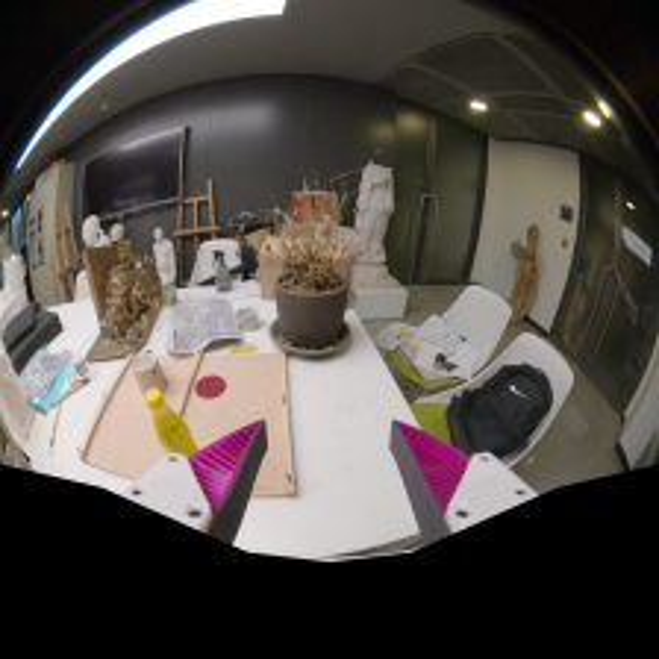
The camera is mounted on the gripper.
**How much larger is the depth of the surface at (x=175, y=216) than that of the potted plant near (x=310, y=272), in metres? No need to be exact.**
1.4 meters.

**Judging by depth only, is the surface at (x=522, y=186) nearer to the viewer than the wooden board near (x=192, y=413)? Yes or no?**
No.

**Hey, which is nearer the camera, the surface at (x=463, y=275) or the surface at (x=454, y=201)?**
The surface at (x=454, y=201).

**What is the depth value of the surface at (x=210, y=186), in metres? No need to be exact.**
2.1 meters.

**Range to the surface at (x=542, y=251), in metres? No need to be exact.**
2.4 meters.

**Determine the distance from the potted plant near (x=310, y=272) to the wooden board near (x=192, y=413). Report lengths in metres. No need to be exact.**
0.5 meters.

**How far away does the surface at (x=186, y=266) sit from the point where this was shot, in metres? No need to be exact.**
2.5 meters.

